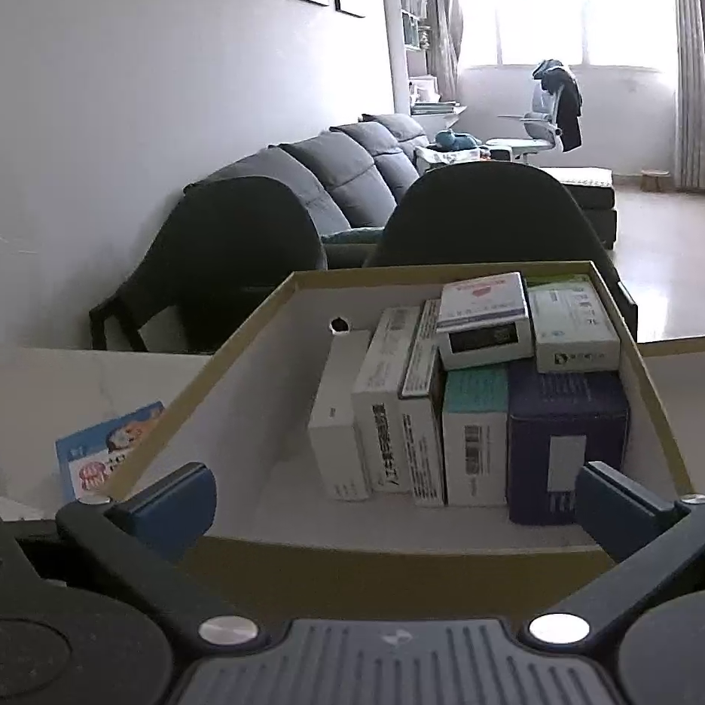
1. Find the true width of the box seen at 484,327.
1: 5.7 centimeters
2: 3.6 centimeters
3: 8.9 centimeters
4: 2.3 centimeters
1: 5.7 centimeters
